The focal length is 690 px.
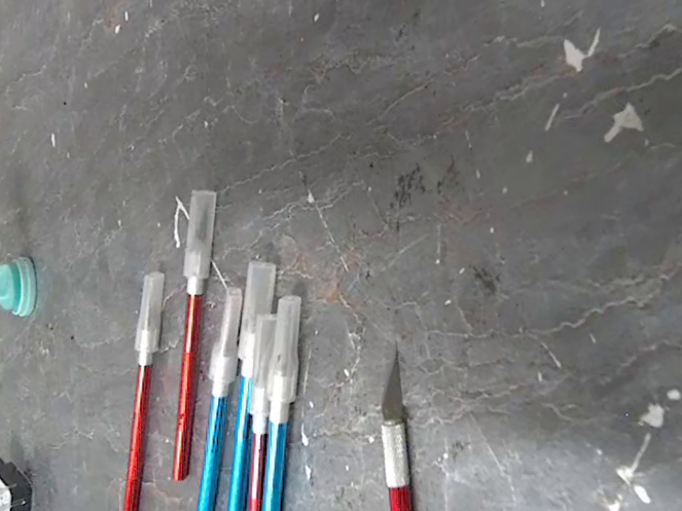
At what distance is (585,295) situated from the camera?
0.627 ft

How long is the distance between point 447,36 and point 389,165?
4.8 cm

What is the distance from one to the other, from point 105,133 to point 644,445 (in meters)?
0.371

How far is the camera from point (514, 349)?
0.210m

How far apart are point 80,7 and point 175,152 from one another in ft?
0.551

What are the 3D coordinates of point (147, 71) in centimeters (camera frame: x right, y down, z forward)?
(-10.9, -9.9, 40.1)

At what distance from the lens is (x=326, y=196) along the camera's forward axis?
279 mm

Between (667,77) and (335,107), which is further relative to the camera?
(335,107)

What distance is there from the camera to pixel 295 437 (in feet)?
0.982

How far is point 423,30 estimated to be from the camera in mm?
235

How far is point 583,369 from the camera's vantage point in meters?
0.193

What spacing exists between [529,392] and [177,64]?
25.8 centimetres

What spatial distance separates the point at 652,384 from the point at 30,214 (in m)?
0.505

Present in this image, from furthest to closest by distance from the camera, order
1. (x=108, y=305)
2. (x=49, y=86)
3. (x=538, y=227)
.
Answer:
1. (x=49, y=86)
2. (x=108, y=305)
3. (x=538, y=227)

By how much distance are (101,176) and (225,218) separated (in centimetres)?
15.3

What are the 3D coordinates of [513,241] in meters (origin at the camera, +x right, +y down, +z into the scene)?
(0.054, -0.005, 0.210)

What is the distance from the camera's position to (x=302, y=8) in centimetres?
28.8

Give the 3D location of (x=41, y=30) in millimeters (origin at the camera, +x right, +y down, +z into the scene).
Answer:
(-225, -161, 540)

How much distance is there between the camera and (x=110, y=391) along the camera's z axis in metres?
0.447

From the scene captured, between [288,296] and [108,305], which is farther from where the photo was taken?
[108,305]

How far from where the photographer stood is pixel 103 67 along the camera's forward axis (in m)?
0.450

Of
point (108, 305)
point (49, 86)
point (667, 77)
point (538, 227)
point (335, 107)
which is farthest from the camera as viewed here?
point (49, 86)
